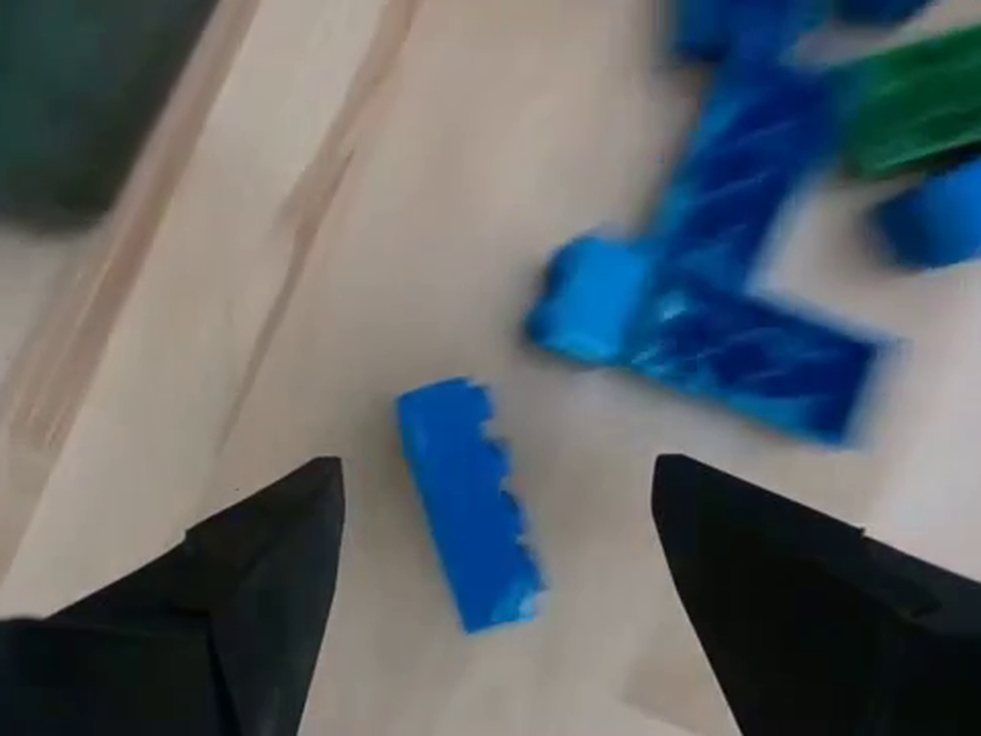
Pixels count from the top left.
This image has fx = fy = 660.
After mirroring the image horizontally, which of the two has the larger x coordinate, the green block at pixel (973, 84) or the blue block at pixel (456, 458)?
The blue block
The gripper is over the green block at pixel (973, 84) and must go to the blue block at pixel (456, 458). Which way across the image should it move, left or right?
Left
